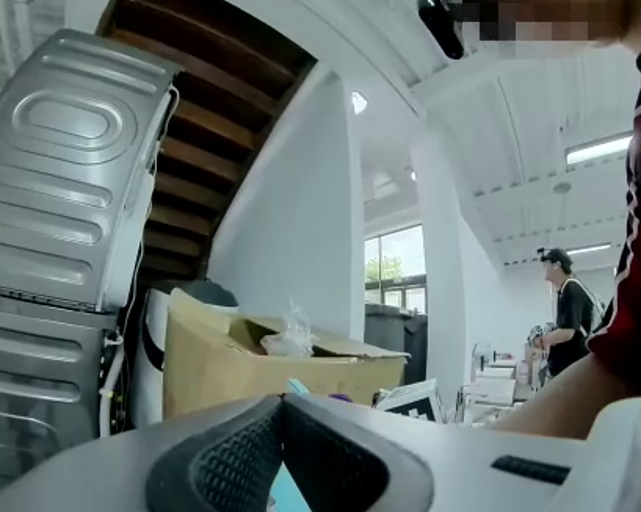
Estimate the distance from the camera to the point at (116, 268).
I'd say 0.456m.

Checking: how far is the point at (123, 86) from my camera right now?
I'd estimate 0.470m.

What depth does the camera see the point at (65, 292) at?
Roughly 0.325m.

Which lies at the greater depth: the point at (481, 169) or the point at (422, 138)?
That's the point at (481, 169).

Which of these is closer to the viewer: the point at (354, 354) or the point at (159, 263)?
Pretty sure it's the point at (354, 354).

